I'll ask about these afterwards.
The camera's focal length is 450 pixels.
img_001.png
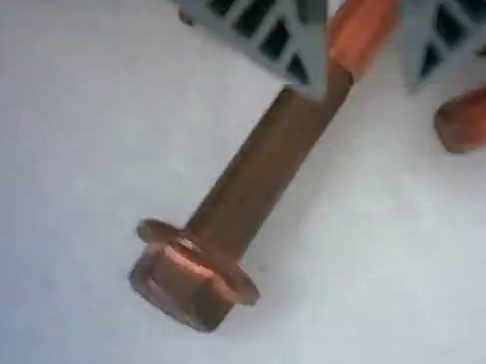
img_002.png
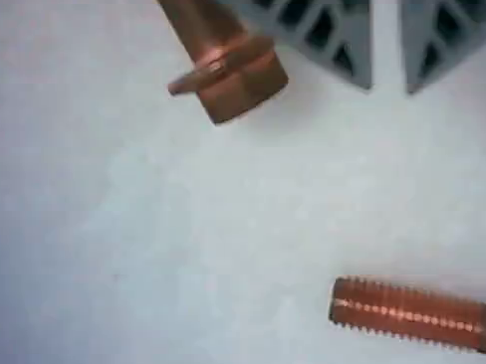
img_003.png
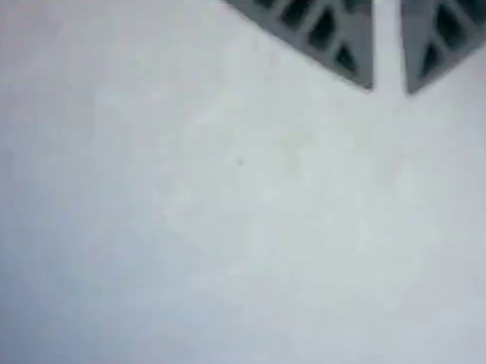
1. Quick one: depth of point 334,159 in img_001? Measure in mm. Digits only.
171
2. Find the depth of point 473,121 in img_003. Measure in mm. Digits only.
199
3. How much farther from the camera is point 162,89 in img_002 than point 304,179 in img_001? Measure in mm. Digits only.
34
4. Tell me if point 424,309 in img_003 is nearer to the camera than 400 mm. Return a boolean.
true
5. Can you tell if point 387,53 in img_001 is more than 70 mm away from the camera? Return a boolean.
true
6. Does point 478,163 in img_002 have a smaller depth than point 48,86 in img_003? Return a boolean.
true
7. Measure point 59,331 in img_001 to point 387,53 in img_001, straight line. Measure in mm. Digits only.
186
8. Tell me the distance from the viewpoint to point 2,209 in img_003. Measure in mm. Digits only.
205
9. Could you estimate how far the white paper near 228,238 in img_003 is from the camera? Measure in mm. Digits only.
191
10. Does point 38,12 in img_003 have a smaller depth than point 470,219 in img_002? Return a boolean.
false
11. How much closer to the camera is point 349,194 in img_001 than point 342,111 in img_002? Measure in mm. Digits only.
27
